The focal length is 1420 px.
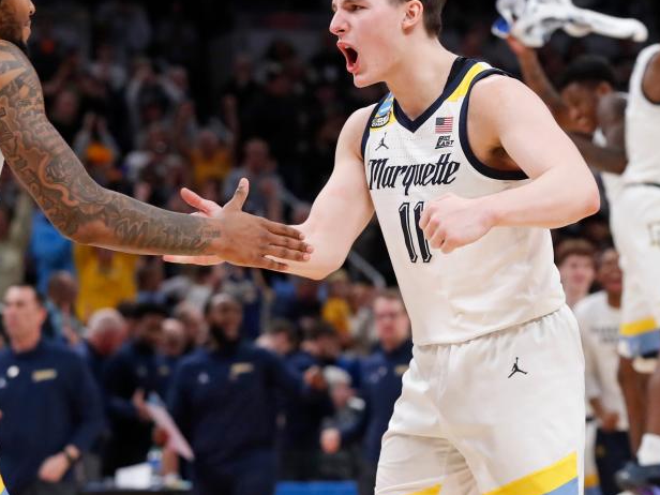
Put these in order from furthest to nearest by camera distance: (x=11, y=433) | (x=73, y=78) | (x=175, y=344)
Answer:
(x=73, y=78) → (x=175, y=344) → (x=11, y=433)

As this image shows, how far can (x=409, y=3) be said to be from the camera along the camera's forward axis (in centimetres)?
483

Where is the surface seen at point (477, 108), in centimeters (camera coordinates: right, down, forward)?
(47, -45, 459)

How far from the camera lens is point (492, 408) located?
15.2 feet

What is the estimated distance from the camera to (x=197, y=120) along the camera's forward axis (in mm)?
18939

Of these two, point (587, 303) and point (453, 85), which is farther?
point (587, 303)

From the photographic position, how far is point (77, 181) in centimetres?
402

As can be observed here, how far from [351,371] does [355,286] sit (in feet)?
7.21

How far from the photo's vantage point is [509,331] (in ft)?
15.4

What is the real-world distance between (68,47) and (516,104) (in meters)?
14.4

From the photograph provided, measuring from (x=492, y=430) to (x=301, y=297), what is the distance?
9546mm

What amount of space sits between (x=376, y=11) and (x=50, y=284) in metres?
8.14

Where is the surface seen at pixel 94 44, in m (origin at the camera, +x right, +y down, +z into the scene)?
(-3.18, -2.75, 19.07)

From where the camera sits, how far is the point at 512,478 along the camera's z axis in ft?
15.2

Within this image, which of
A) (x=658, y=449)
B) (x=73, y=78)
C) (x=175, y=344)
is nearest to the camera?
(x=658, y=449)

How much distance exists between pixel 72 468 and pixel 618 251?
4132mm

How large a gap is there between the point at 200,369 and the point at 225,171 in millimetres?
5399

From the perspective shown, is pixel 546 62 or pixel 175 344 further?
pixel 546 62

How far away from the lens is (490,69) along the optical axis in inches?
187

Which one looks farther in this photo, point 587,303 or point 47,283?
point 47,283

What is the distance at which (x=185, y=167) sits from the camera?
1614cm

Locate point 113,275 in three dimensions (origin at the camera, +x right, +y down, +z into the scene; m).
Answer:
(-2.19, 0.29, 14.26)

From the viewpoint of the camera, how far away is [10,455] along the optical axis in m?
9.89
